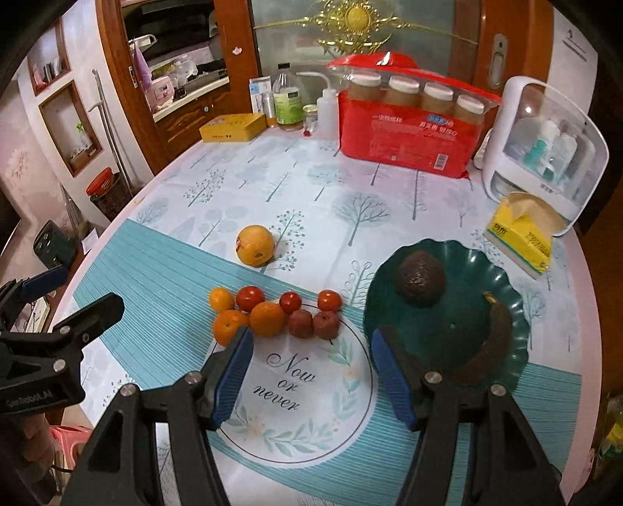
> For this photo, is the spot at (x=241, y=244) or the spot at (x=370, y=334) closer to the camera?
the spot at (x=370, y=334)
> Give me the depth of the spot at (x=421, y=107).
31.5 cm
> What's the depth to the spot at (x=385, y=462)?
17.5 cm
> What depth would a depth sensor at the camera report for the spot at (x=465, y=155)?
35.9 cm
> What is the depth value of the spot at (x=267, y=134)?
55.3 cm
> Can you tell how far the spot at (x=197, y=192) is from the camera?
42.9 cm
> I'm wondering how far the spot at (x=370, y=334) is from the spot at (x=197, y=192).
41.7 cm
